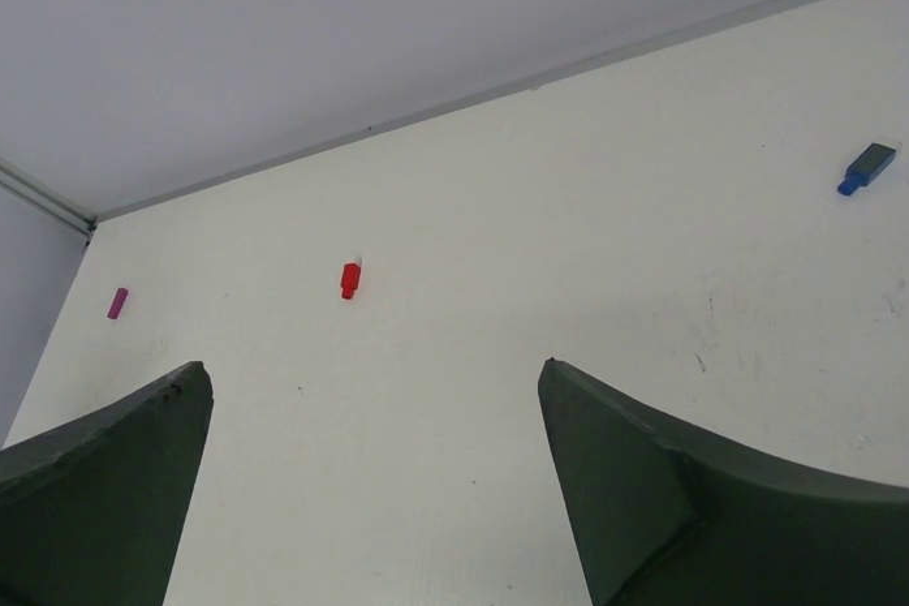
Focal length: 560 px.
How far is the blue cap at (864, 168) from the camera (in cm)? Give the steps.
True size: about 3.9 cm
Opposite edges: (840, 193), (887, 146)
Size in pixels = sqrt((887 - 840)^2 + (193 - 146)^2) = 66 px
Distance from the camera = focal length * true size / size in pixels = 560 * 3.9 / 66 = 33.1 cm
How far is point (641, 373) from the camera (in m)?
0.366
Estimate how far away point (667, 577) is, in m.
0.085
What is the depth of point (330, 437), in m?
0.466
